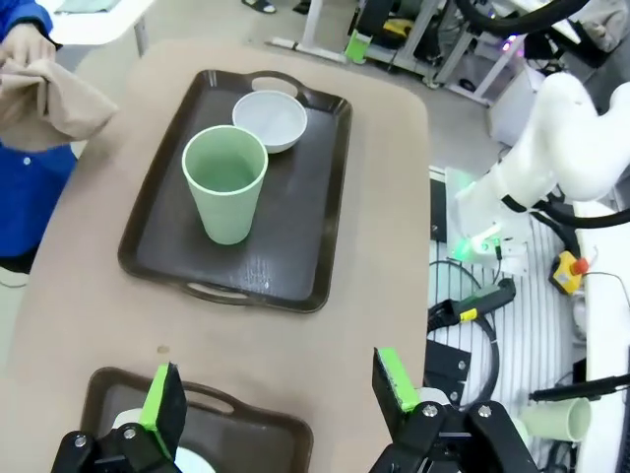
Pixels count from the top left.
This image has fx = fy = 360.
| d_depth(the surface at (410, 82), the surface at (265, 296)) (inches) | 62.4 |
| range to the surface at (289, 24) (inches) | 82.5 |
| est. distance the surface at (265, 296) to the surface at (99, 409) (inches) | 10.7 |
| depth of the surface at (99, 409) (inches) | 14.5 |
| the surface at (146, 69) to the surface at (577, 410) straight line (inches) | 41.9 |
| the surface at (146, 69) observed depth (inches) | 23.1 |
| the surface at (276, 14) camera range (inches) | 83.4 |
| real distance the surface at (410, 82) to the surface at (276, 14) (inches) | 41.0 |
